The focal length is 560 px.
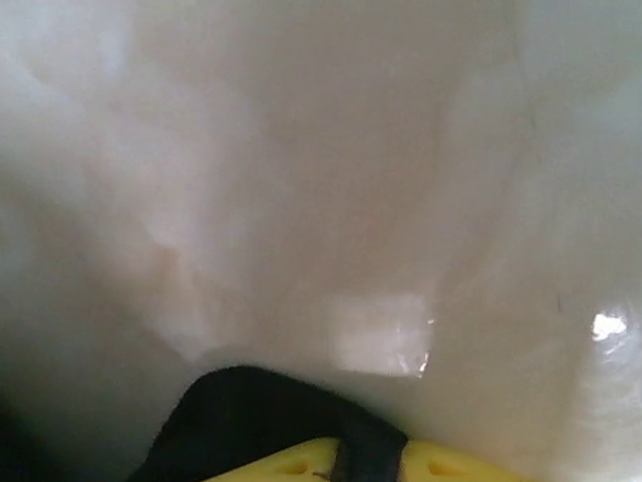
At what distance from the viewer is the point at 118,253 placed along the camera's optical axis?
3.37 inches

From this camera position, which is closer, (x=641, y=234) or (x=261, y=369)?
(x=641, y=234)

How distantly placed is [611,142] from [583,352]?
0.095 feet

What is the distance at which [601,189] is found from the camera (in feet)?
0.20

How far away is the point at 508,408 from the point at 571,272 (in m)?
0.03

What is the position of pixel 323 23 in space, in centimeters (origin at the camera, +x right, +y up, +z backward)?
(0.0, 2.4, -6.1)

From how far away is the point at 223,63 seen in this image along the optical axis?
0.07 meters

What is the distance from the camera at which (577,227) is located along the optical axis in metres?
0.06

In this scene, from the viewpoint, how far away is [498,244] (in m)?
0.07

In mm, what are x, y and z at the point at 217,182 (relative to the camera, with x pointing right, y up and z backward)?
(-13, 8, -75)

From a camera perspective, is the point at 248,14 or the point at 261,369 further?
the point at 261,369

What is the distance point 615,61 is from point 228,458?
7.6 centimetres

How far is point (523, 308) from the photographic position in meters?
0.07

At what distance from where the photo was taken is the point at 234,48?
66 mm

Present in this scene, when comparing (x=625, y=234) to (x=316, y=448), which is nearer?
(x=625, y=234)

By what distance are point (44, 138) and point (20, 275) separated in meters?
0.03

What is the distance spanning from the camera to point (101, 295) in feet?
0.30

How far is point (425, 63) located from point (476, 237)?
0.02m

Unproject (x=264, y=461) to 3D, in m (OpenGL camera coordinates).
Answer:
(-0.008, -0.032, -0.081)

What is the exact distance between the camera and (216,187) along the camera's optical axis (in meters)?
0.07
